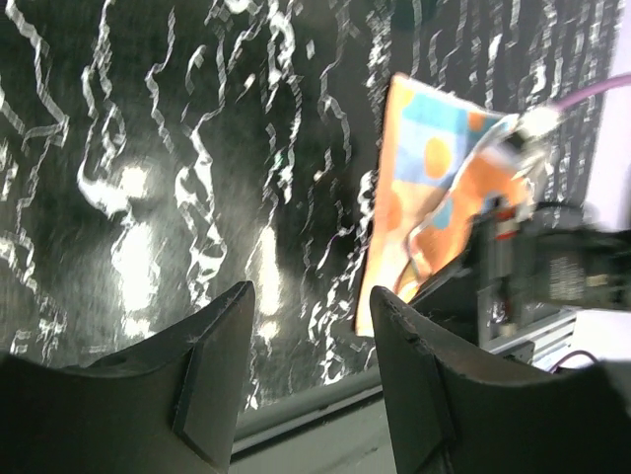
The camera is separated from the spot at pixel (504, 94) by 46.8 centimetres.
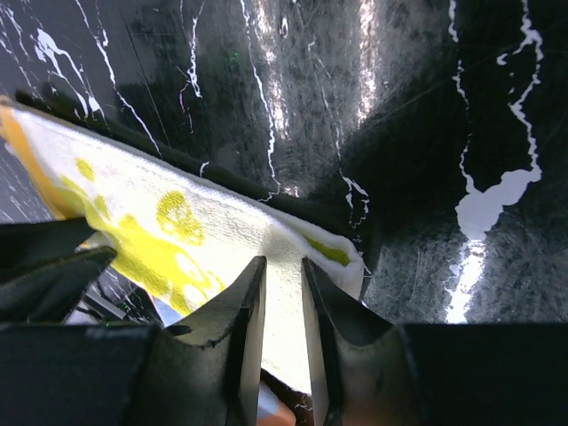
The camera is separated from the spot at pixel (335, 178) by 11.5 centimetres.
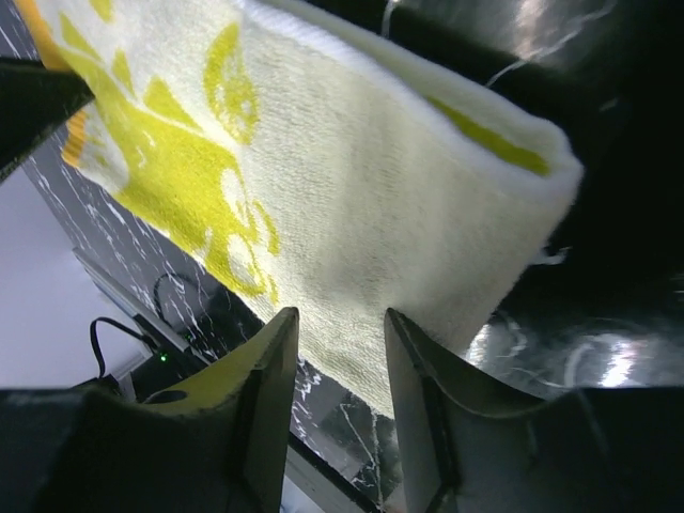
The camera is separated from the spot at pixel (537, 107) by 8.0 centimetres.
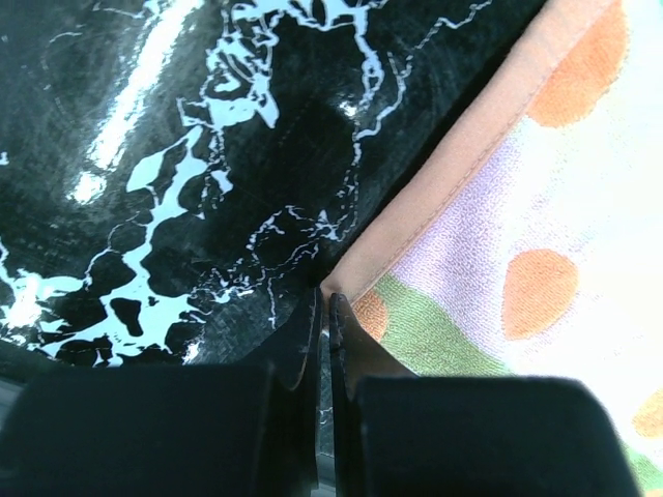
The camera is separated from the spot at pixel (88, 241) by 13.0 centimetres.
